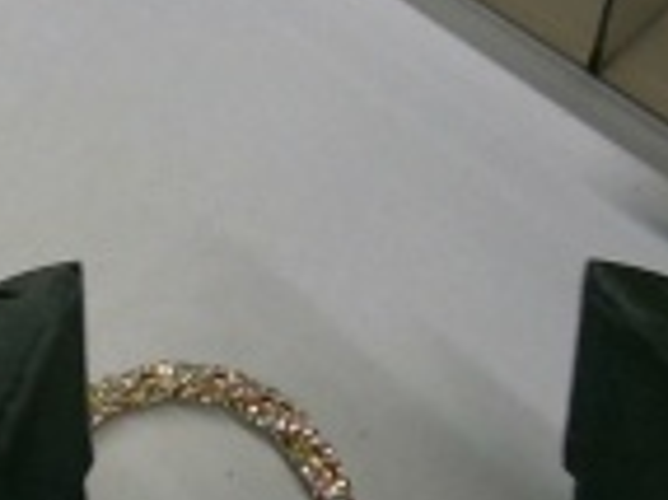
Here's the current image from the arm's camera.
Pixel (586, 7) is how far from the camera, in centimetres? 14.1 centimetres
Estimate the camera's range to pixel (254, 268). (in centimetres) 13.7 centimetres
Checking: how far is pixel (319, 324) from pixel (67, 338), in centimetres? 5.3 centimetres
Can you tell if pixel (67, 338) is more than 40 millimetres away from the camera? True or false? true
